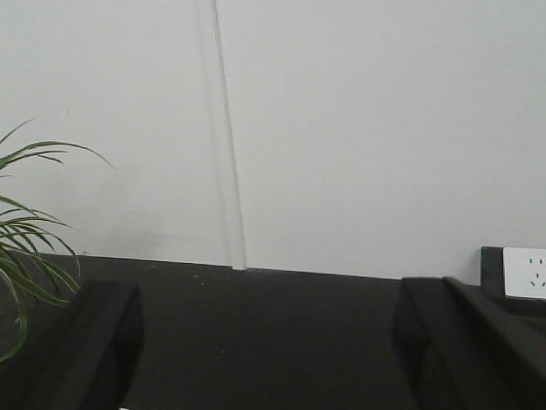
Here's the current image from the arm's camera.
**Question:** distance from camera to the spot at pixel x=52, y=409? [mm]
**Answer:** 72 mm.

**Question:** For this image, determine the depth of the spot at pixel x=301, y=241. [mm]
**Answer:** 904 mm.

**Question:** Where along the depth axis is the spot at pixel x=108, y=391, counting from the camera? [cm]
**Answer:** 8.9 cm.

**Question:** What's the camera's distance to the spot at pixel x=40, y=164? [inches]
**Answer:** 43.3 in.

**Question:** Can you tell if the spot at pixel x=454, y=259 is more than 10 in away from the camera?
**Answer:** Yes.

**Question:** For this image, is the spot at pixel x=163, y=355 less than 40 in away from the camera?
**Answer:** Yes.

